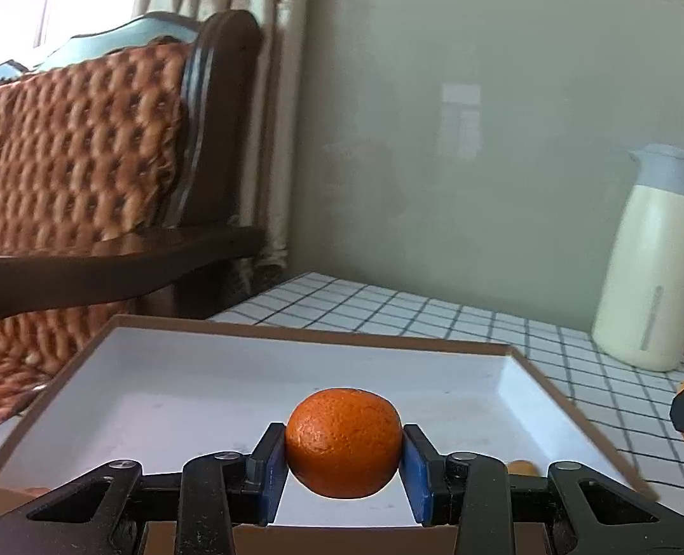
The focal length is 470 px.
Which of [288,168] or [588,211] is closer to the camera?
[588,211]

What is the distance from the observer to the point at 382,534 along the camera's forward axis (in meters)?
0.167

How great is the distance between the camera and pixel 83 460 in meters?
0.238

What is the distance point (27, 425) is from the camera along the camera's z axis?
0.200 meters

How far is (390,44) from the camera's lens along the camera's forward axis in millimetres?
667

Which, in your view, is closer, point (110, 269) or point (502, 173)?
point (110, 269)

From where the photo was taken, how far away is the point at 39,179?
26.50 inches

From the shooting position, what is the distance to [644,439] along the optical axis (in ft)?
1.090

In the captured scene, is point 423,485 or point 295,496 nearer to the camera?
point 423,485

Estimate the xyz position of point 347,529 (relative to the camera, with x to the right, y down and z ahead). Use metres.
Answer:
(0.002, 0.098, 0.167)

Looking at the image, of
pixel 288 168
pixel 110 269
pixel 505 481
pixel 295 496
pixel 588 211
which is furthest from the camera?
pixel 288 168

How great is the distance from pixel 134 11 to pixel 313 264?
22.87 inches

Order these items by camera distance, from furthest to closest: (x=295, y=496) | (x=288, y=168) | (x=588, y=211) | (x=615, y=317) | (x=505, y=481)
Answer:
(x=288, y=168), (x=588, y=211), (x=615, y=317), (x=295, y=496), (x=505, y=481)

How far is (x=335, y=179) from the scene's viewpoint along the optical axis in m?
0.734

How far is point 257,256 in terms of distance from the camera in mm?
754

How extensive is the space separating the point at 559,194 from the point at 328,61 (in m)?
0.405

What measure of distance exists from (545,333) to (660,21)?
1.675 feet

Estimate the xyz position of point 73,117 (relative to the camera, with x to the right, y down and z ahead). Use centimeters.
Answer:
(-43.9, -27.2, 66.2)

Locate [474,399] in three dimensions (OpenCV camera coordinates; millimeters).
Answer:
(111, 101, 378)

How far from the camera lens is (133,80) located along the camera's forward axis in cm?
62.6

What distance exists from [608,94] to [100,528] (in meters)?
0.724

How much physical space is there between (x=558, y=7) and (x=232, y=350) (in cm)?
64.7

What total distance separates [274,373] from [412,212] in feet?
1.338
